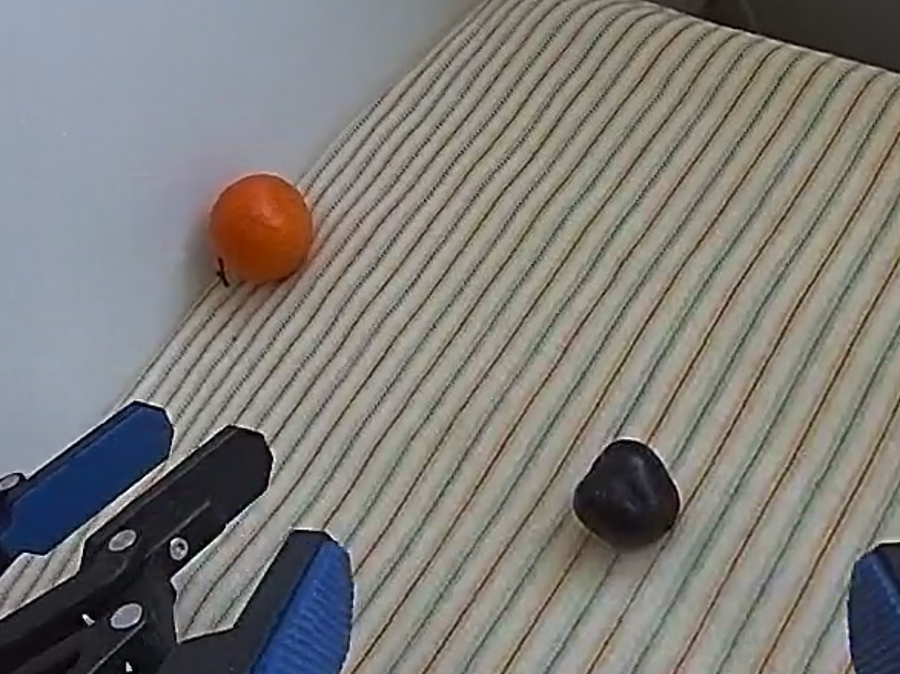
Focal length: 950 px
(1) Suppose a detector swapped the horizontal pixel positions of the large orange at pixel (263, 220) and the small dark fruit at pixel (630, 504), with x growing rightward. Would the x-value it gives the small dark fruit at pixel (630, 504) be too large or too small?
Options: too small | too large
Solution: too small
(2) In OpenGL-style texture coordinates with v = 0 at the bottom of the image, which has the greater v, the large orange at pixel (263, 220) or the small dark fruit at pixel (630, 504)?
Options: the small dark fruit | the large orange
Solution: the large orange
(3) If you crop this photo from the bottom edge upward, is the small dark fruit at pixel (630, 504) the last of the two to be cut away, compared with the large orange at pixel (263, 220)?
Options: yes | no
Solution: no
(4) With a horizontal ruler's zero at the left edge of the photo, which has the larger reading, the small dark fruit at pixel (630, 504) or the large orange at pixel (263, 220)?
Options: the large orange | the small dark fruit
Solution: the small dark fruit
